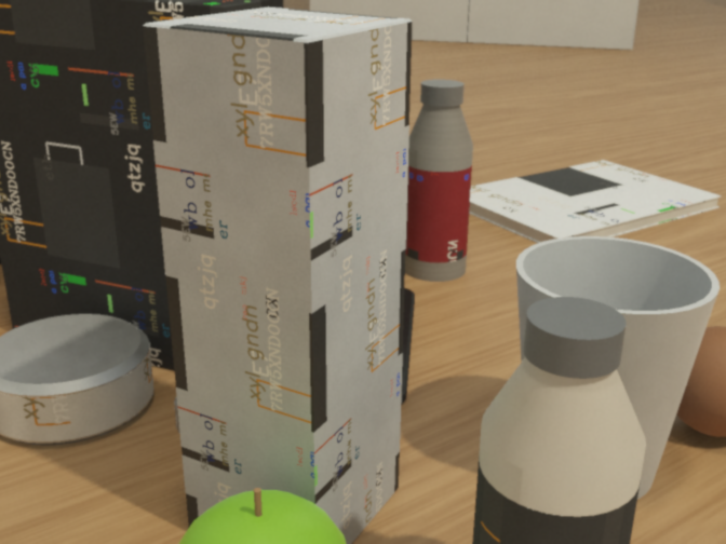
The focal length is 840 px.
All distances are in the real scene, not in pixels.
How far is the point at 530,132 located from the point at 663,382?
739mm

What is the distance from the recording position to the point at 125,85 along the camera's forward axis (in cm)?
43.3

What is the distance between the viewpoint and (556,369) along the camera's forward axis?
24.8 cm

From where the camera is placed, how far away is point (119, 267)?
48.0 centimetres

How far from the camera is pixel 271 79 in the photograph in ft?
0.866

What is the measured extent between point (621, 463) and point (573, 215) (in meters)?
0.492

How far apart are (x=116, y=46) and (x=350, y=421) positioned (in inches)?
9.02

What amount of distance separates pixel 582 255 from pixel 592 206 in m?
0.352

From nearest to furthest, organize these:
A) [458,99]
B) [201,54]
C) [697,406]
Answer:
[201,54], [697,406], [458,99]

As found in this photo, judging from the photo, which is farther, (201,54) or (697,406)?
(697,406)

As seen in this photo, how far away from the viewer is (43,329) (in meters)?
0.464

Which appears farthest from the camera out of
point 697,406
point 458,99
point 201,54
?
point 458,99

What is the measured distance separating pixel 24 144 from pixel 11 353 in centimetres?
11.8

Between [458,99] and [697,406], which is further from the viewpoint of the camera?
[458,99]

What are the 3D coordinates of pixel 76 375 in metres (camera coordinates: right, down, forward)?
(-0.140, 0.051, 0.419)

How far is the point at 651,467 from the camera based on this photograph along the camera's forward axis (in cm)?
37.9

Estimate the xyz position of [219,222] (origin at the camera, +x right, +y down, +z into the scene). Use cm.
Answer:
(-5.0, -1.7, 29.5)

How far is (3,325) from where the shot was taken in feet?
1.792

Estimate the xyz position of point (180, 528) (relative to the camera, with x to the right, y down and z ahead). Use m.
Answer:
(-0.079, 0.111, 0.368)

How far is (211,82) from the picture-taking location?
27.6 cm

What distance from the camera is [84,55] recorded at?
0.437 meters

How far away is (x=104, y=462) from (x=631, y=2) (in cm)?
157.6
